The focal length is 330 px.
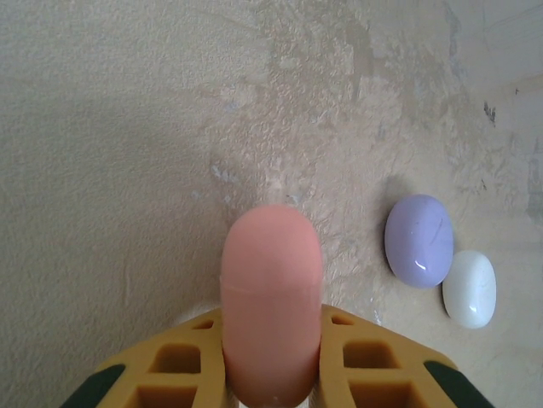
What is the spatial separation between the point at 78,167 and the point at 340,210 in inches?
4.25

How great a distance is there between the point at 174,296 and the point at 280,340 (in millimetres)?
51

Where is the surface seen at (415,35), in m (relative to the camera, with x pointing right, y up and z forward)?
(0.094, 0.110, 0.215)

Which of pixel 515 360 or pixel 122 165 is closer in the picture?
pixel 122 165

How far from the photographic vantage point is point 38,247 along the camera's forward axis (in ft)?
0.260

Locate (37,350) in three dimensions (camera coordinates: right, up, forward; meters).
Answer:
(-0.056, -0.035, 0.078)

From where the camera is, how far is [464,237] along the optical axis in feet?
0.804

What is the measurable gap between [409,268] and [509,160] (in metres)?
0.250

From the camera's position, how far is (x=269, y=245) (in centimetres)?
6.1

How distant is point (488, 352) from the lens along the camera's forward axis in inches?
10.29

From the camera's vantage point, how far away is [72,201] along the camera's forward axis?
85mm

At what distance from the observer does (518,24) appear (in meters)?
0.389

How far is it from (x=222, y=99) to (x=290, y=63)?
0.133 feet

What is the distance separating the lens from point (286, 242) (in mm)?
62

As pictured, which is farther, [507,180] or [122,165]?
[507,180]

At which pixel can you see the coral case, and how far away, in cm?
(271,307), 6.0 cm

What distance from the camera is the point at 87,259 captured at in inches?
3.38

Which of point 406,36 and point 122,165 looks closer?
point 122,165
